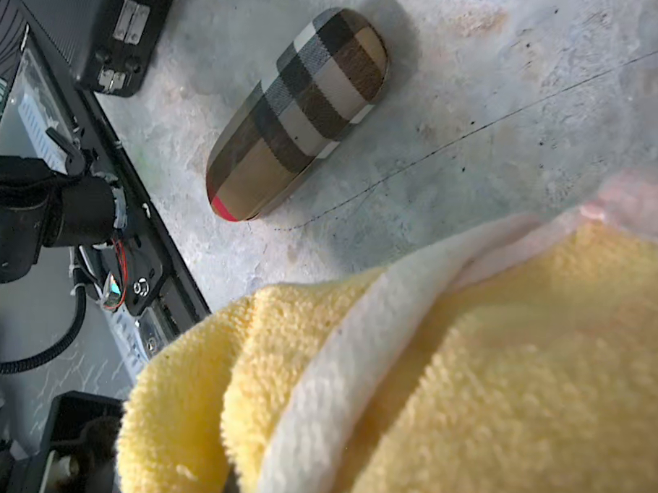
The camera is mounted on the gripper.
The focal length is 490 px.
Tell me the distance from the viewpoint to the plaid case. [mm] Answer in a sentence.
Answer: The depth is 294 mm.
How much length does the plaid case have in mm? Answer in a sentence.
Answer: I'd put the plaid case at 155 mm.
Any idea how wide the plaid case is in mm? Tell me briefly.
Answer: Around 61 mm, I'd say.
